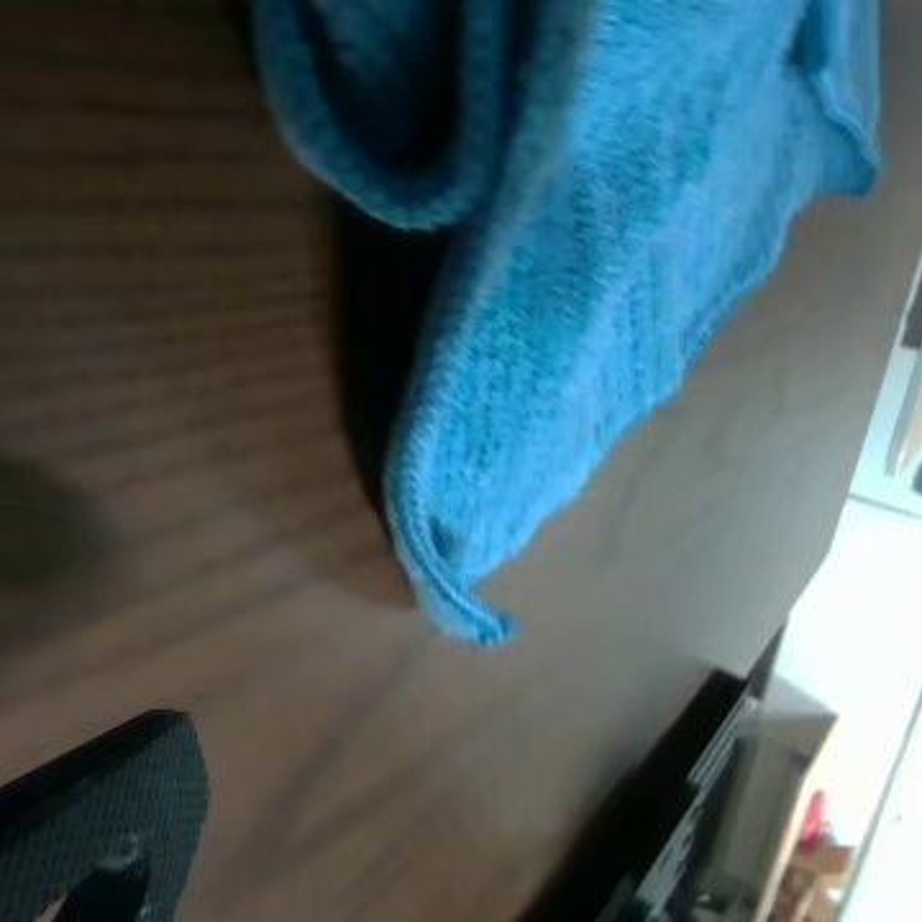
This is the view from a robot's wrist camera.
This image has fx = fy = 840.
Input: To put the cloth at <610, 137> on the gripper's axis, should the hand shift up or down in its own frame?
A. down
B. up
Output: B
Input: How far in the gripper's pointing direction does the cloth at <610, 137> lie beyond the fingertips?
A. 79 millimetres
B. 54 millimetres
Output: A
